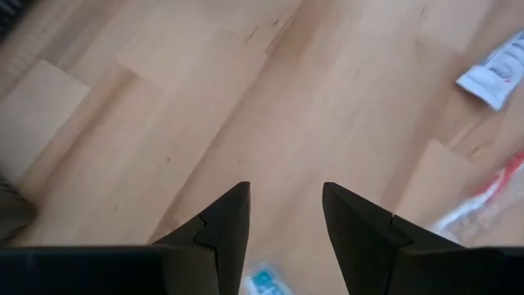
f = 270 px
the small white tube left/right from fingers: Right 6.5 inches.
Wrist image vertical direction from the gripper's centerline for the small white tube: Up.
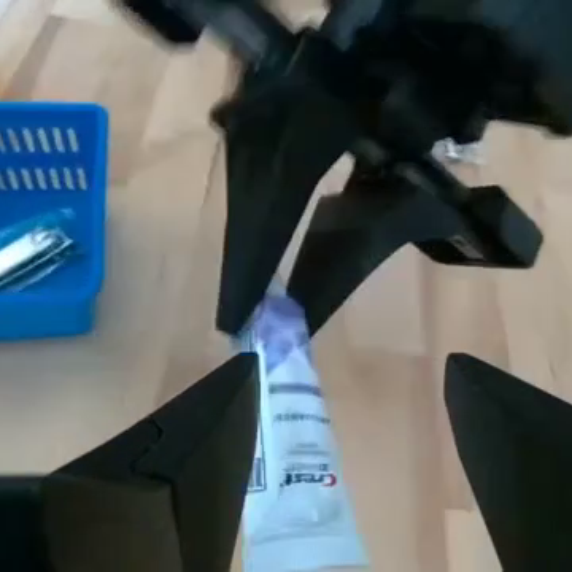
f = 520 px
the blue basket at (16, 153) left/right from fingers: Left 6.4 inches.
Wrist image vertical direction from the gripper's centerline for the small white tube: Down.
